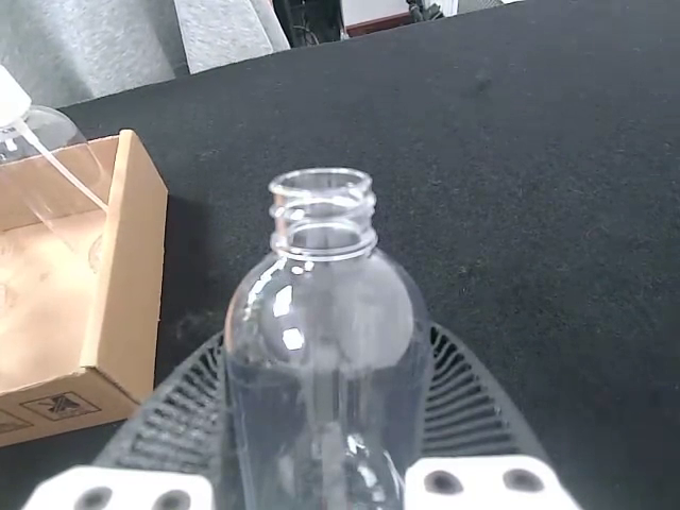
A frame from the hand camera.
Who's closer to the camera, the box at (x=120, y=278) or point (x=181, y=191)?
box at (x=120, y=278)
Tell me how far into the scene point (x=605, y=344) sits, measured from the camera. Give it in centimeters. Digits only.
20.2
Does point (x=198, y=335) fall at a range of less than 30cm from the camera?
yes
